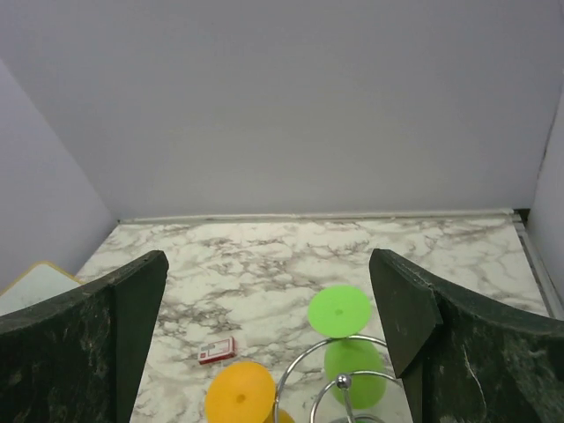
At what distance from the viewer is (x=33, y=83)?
874 mm

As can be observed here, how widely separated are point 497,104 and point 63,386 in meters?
0.790

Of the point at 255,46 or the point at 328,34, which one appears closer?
the point at 328,34

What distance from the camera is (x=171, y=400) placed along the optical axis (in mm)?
617

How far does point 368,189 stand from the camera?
85.8cm

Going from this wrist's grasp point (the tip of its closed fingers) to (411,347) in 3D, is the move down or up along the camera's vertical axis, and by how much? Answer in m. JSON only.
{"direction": "down", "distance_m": 0.023}

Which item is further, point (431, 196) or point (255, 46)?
point (431, 196)

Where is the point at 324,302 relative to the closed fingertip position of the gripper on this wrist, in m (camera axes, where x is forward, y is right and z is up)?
(0.273, 0.057, -0.091)

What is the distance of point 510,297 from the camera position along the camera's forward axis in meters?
0.626

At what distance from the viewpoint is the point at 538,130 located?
680mm

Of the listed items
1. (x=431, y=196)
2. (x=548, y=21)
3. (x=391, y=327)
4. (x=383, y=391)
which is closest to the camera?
(x=391, y=327)

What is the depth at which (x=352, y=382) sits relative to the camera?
0.438 meters

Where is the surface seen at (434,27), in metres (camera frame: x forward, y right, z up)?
(0.608, 0.268, 0.328)

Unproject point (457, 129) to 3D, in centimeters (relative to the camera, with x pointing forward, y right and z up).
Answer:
(71.4, 36.1, 17.4)

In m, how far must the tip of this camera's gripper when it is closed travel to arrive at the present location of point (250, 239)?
0.769

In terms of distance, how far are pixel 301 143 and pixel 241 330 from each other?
17.25 inches

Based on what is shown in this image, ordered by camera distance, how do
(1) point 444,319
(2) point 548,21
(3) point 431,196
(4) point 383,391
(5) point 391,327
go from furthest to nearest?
(3) point 431,196
(2) point 548,21
(4) point 383,391
(5) point 391,327
(1) point 444,319

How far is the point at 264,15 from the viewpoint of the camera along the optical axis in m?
0.656

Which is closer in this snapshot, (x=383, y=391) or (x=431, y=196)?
(x=383, y=391)

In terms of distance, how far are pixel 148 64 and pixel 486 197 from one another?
83.0 centimetres

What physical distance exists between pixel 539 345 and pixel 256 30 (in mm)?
736

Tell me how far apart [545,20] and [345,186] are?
48.0 cm

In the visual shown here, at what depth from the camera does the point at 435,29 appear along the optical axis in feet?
1.997

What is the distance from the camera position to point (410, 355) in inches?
4.16

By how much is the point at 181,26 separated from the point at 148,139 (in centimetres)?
31.6

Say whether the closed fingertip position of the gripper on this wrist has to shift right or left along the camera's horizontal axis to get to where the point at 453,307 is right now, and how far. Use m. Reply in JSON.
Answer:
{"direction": "right", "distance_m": 0.048}

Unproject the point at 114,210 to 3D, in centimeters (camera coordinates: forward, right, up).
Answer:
(113.2, -55.6, 1.0)
